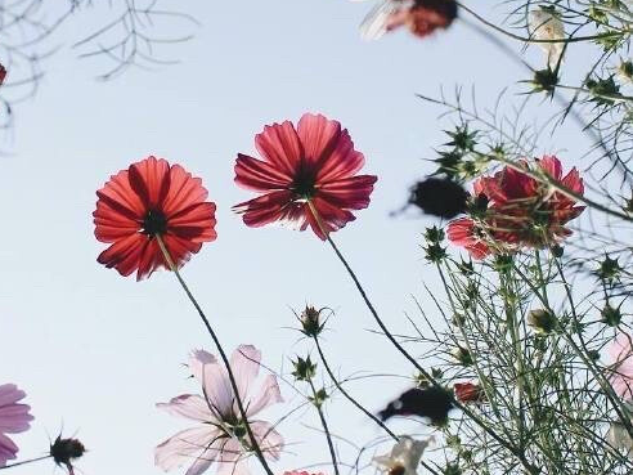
**Question:** Quick one: depth of the red cosmos flower at (304, 176)? Use a full sentence.
**Answer:** Measured from the camera, the red cosmos flower at (304, 176) is 75.3 centimetres away.

**Question:** Quick one: depth of the pink cosmos flower at (221, 419)? Use a full sentence.
**Answer:** Measured from the camera, the pink cosmos flower at (221, 419) is 74.0 centimetres away.

**Question:** need width of the red cosmos flower at (304, 176)
Use a full sentence.
**Answer:** A gripper closing on the red cosmos flower at (304, 176) needs an opening of about 6.7 centimetres.

